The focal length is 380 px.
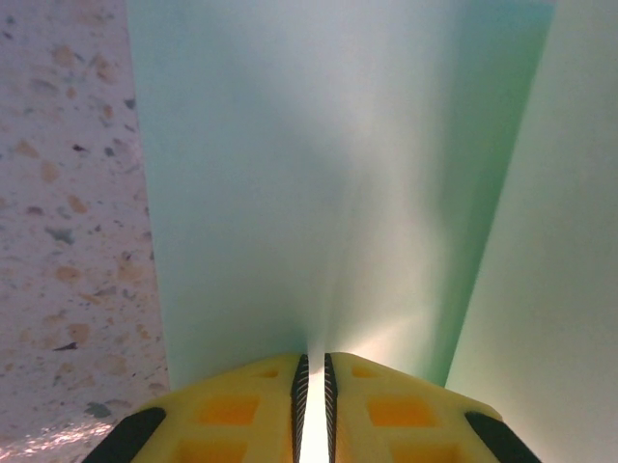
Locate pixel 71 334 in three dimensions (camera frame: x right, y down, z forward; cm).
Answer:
(-4.0, 1.7, 6.2)

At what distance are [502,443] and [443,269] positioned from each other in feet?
0.171

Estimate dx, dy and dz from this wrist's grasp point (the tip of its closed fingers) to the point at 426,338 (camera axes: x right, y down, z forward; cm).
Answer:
(3.3, -0.3, 1.7)

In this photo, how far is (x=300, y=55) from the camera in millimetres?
61

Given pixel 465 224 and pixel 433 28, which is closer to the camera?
pixel 433 28

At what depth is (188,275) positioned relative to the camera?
6.7cm

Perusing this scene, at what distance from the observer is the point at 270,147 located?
65mm

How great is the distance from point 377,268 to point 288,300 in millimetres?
23

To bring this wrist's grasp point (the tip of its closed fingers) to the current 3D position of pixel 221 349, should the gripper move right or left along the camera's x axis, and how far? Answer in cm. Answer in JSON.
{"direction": "left", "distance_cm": 1.9}

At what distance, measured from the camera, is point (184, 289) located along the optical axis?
0.224 feet

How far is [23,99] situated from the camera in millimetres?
48

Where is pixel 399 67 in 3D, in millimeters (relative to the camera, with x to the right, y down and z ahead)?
(17, -31, 71)

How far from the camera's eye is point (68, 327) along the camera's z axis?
0.202 feet

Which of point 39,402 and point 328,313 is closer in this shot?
point 39,402

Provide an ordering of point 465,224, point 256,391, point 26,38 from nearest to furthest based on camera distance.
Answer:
1. point 26,38
2. point 256,391
3. point 465,224

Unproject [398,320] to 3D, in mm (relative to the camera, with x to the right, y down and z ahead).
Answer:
(24, 24, 100)

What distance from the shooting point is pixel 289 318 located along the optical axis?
0.269ft

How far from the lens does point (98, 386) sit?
2.70 inches

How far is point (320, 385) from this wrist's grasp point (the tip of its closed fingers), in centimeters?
0.8

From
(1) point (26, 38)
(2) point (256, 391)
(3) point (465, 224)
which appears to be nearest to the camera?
(1) point (26, 38)

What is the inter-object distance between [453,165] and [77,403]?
92mm

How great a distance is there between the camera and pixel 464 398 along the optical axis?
0.216 ft

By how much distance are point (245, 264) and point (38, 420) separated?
45 mm

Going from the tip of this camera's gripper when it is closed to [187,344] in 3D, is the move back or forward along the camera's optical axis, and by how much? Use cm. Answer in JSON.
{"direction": "back", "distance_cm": 2.0}

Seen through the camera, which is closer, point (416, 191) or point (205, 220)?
point (205, 220)
